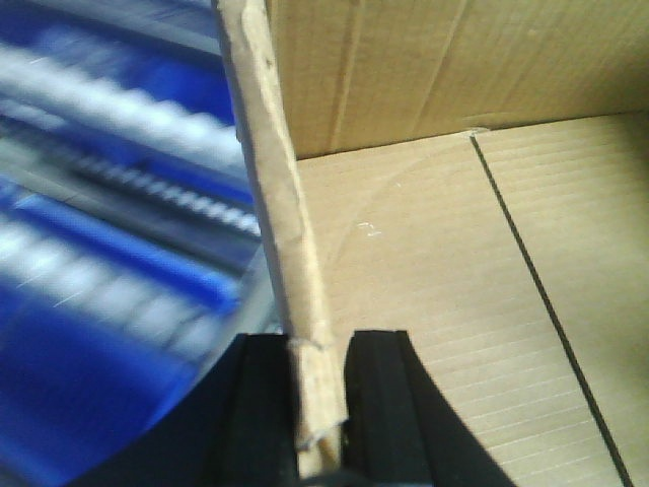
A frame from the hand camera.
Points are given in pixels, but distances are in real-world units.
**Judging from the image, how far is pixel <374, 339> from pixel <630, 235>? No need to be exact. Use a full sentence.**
Taking depth into account, pixel <374, 339> and pixel <630, 235> are 0.29 m apart.

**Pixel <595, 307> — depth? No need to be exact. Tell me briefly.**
In camera coordinates, pixel <595, 307> has a depth of 0.30 m.

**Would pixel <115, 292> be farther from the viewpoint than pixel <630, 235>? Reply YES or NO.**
YES

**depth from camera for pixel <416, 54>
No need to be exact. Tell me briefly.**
The camera sees pixel <416, 54> at a depth of 0.27 m.

